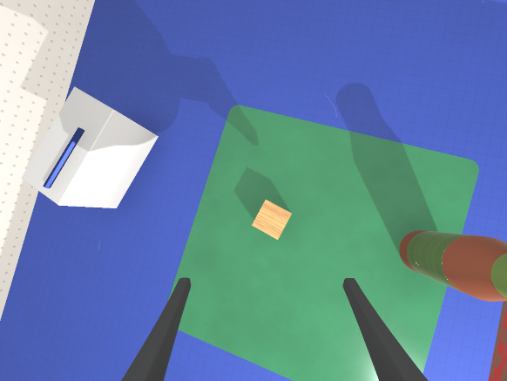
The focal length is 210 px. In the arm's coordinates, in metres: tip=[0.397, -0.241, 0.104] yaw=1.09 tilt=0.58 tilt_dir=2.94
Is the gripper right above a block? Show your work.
Block: pixel (272, 219)
Going straight down, the gripper lands at: (278, 254)
Gap right in the picture ≈ -0.004 m
Gap up in the picture ≈ 0.041 m
Picture right, in the arm's axes = (cos(yaw), sin(yaw)) = (cos(1.09), sin(1.09)) = (0.462, 0.887)
Picture up, in the arm's axes = (-sin(yaw), cos(yaw)) = (-0.887, 0.462)
Move = gap right * picture right + gap up * picture up = -0.004 * (0.462, 0.887) + 0.041 * (-0.887, 0.462) = (-0.038, 0.015) m
Goal = tip + move = (0.397, -0.241) + (-0.038, 0.015) = (0.359, -0.226) m
Distance to move = sqrt((-0.038)^2 + 0.015^2) = 0.041 m
Lined up (within 0.02 m)? 0.041 >= 0.02, so no
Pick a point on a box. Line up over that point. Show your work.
Box: pixel (92, 157)
Going straight down, the gripper lands at: (278, 254)
Gap right in the picture ≈ -0.185 m
Gap up in the picture ≈ 0.101 m
Picture right, in the arm's axes = (cos(yaw), sin(yaw)) = (cos(1.09), sin(1.09)) = (0.462, 0.887)
Picture up, in the arm's axes = (-sin(yaw), cos(yaw)) = (-0.887, 0.462)
Move = gap right * picture right + gap up * picture up = -0.185 * (0.462, 0.887) + 0.101 * (-0.887, 0.462) = (-0.175, -0.117) m
Goal = tip + move = (0.397, -0.241) + (-0.175, -0.117) = (0.222, -0.358) m
Distance to move = sqrt((-0.175)^2 + (-0.117)^2) = 0.211 m
Lined up to begin with (within 0.02 m)? 0.211 >= 0.02, so no
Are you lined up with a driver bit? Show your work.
Driver bit: pixel (64, 158)
Going straight down, the gripper lands at: (278, 254)
Gap right in the picture ≈ -0.207 m
Gap up in the picture ≈ 0.098 m
Picture right, in the arm's axes = (cos(yaw), sin(yaw)) = (cos(1.09), sin(1.09)) = (0.462, 0.887)
Picture up, in the arm's axes = (-sin(yaw), cos(yaw)) = (-0.887, 0.462)
Move = gap right * picture right + gap up * picture up = -0.207 * (0.462, 0.887) + 0.098 * (-0.887, 0.462) = (-0.183, -0.138) m
Goal = tip + move = (0.397, -0.241) + (-0.183, -0.138) = (0.214, -0.379) m
Distance to move = sqrt((-0.183)^2 + (-0.138)^2) = 0.229 m
Lined up (within 0.02 m)? 0.229 >= 0.02, so no
